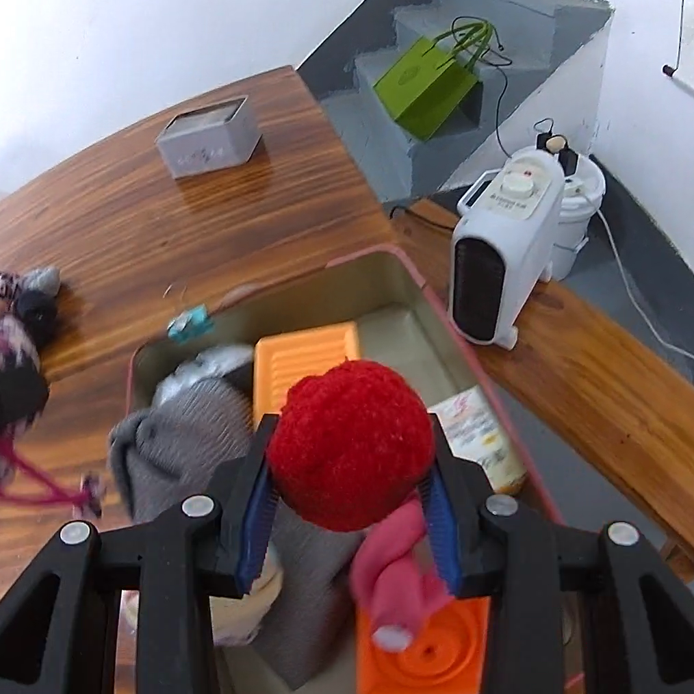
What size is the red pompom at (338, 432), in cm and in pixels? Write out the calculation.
Physical size ~ 3.9 cm
Edge pixels: (299, 382), (397, 507)
Size in the image = sqrt((397 - 299)**2 + (507 - 382)**2) = 159 px
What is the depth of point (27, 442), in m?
0.275
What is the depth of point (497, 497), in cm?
7.8
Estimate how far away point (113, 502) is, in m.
0.234
